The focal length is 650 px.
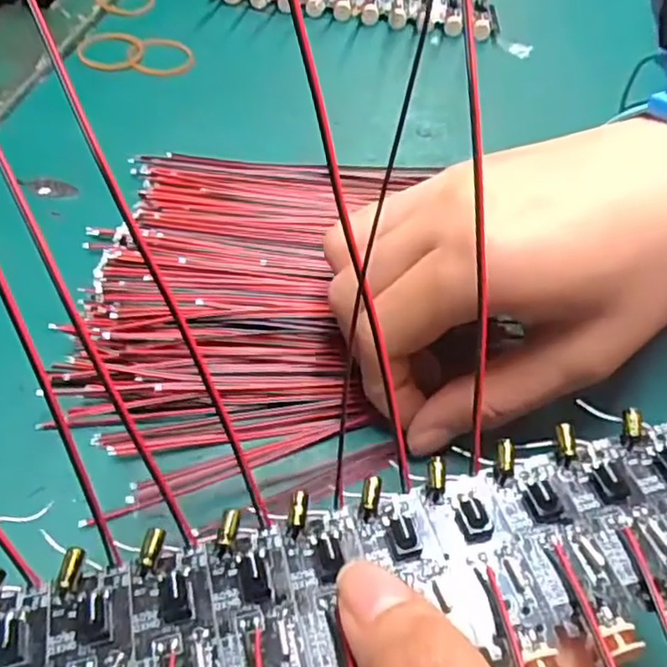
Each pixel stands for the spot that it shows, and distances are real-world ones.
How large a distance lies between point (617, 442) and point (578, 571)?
0.113ft

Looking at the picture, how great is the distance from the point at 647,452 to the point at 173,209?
0.581 ft

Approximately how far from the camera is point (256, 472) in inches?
7.75

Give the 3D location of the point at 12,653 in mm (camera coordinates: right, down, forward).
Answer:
(-61, 60, 123)

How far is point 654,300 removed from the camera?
0.175m

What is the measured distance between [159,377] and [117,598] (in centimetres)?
8.5

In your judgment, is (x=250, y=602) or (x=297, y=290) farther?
(x=297, y=290)

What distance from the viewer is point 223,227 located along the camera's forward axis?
23.9 cm

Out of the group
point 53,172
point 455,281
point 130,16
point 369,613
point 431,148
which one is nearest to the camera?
point 369,613

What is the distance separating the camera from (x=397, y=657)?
0.344 feet

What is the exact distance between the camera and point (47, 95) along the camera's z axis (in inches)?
11.56

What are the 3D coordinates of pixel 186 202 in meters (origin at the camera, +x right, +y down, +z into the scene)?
(-0.056, -0.050, 0.248)

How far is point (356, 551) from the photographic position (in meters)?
0.137

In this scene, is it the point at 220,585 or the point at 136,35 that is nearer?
the point at 220,585

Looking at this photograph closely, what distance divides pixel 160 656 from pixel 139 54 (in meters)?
0.290

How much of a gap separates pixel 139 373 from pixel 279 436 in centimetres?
4.8

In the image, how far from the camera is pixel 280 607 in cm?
12.9

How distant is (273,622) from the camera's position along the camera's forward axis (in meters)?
0.128

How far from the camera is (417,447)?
0.651 feet

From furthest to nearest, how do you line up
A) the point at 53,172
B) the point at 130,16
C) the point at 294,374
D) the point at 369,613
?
the point at 130,16, the point at 53,172, the point at 294,374, the point at 369,613

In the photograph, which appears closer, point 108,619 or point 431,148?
point 108,619

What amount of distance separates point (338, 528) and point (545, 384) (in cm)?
7.6

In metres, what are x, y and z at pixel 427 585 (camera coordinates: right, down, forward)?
(0.019, 0.050, 0.132)
